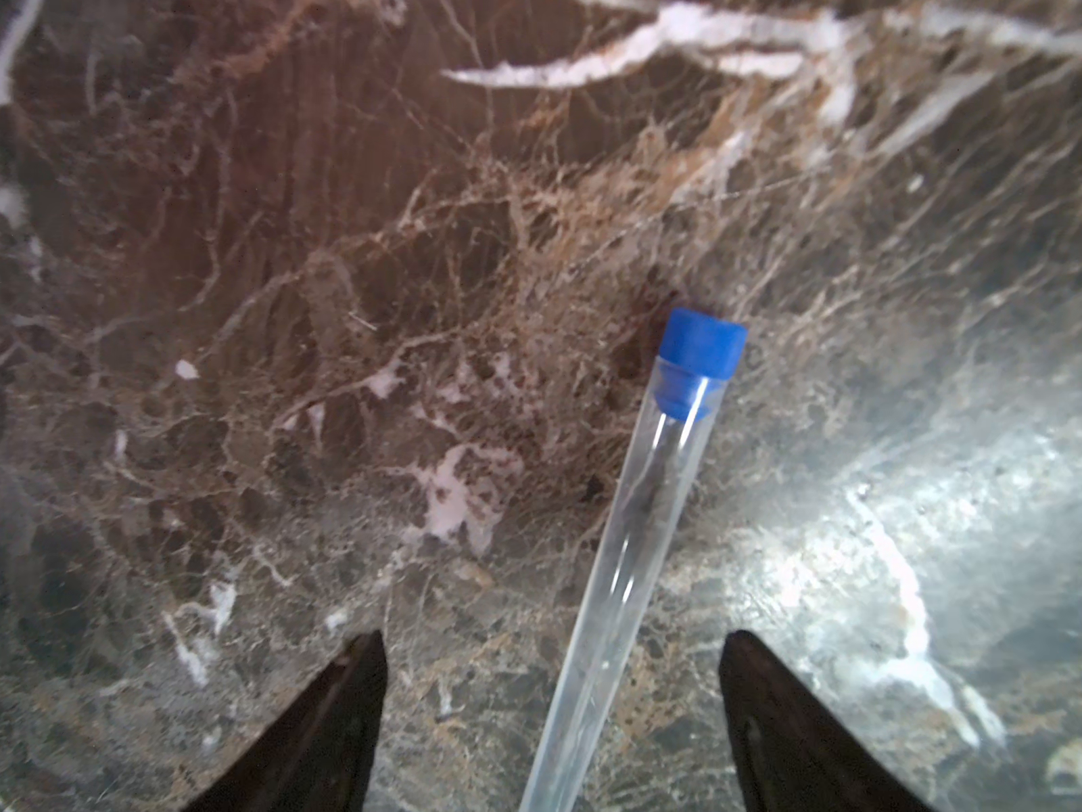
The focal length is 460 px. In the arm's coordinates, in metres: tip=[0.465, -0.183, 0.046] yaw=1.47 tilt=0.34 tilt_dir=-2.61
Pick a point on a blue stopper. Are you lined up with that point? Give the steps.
Blue stopper: pixel (700, 348)
Going straight down, the gripper lands at: (569, 576)
Offset right in the picture ≈ 0.029 m
Offset up in the picture ≈ 0.058 m
Picture right, in the arm's axes = (cos(yaw), sin(yaw)) = (cos(1.47), sin(1.47)) = (0.101, 0.995)
Picture up, in the arm's axes = (-sin(yaw), cos(yaw)) = (-0.995, 0.101)
Move = offset right * picture right + offset up * picture up = 0.029 * (0.101, 0.995) + 0.058 * (-0.995, 0.101) = (-0.055, 0.035) m
New position = tip + move = (0.465, -0.183) + (-0.055, 0.035) = (0.410, -0.148) m
Distance to move = sqrt((-0.055)^2 + 0.035^2) = 0.065 m
Lined up (within 0.02 m)? 0.065 >= 0.02, so no
